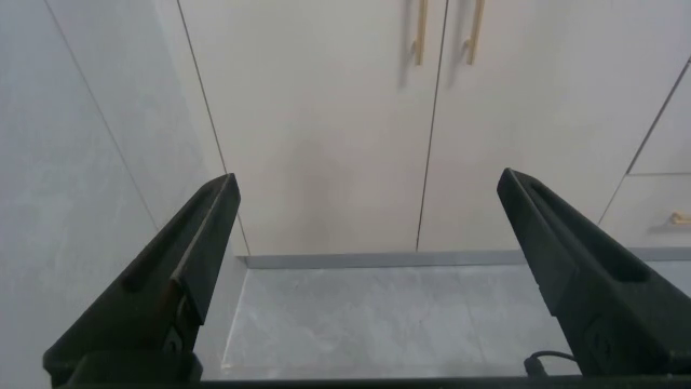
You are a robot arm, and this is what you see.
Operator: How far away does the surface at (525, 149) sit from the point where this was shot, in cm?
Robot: Approx. 68.9 cm.
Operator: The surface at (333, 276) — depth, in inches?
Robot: Approx. 37.3 in.
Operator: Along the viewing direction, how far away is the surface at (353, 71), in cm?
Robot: Approx. 58.9 cm.
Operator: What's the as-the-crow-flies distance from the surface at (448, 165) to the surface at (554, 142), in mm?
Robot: Approx. 209 mm.
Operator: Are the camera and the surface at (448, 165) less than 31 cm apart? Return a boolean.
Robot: False
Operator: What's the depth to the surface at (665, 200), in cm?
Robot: Approx. 79.3 cm.
